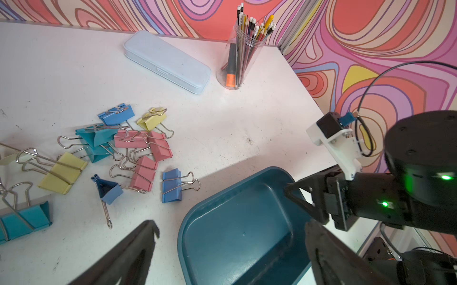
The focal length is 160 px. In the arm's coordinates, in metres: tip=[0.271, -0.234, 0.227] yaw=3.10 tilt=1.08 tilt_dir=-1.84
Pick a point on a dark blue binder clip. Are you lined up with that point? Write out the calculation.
Dark blue binder clip: at (118, 114)
Going straight down, the gripper lands at: (179, 242)
Offset right in the image ≈ -0.147 m
Offset up in the image ≈ 0.192 m
Image right, in the arm's axes = (cos(yaw), sin(yaw)) = (cos(3.10), sin(3.10)) = (-0.999, 0.042)
Image up, in the arm's axes = (-sin(yaw), cos(yaw)) = (-0.042, -0.999)
Move = offset right × image right + offset up × image up = -0.147 × (-0.999, 0.042) + 0.192 × (-0.042, -0.999) = (0.139, -0.198) m
Target = tip + move = (0.271, -0.234) + (0.139, -0.198) = (0.410, -0.432) m
Distance to move = √(0.139² + (-0.198)²) = 0.242 m
Lined up (within 0.02 m)? 0.242 ≥ 0.02, so no
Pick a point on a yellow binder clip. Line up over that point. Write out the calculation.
Yellow binder clip: at (59, 179)
Going straight down, the gripper lands at: (179, 242)
Offset right in the image ≈ -0.183 m
Offset up in the image ≈ 0.071 m
Image right, in the arm's axes = (cos(yaw), sin(yaw)) = (cos(3.10), sin(3.10)) = (-0.999, 0.042)
Image up, in the arm's axes = (-sin(yaw), cos(yaw)) = (-0.042, -0.999)
Move = offset right × image right + offset up × image up = -0.183 × (-0.999, 0.042) + 0.071 × (-0.042, -0.999) = (0.180, -0.079) m
Target = tip + move = (0.271, -0.234) + (0.180, -0.079) = (0.451, -0.313) m
Distance to move = √(0.180² + (-0.079)²) = 0.197 m
Lined up before the move (within 0.02 m)? 0.197 ≥ 0.02, so no
